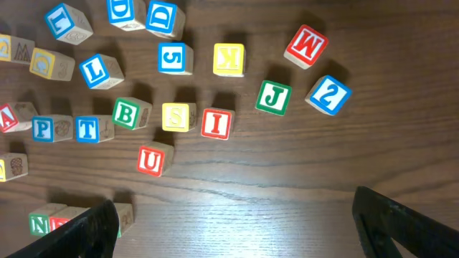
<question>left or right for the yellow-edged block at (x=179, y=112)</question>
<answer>The yellow-edged block at (x=179, y=112)? left.</answer>
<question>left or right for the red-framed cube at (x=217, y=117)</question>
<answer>The red-framed cube at (x=217, y=117)? left.</answer>
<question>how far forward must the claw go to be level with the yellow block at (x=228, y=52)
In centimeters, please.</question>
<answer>It's 17.3 centimeters.</answer>
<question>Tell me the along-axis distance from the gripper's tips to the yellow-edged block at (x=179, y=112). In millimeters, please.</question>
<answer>Close to 163 millimeters.</answer>
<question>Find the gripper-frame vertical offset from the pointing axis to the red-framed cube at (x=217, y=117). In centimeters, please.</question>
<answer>The gripper should go 2.1 centimeters down.</answer>
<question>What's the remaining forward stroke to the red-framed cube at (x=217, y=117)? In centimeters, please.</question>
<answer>Approximately 15.5 centimeters.</answer>
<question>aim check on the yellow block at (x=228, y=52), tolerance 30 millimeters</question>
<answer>no</answer>
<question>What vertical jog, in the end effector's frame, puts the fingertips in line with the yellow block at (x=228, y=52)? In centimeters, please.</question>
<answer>You'd move 4.3 centimeters up.</answer>
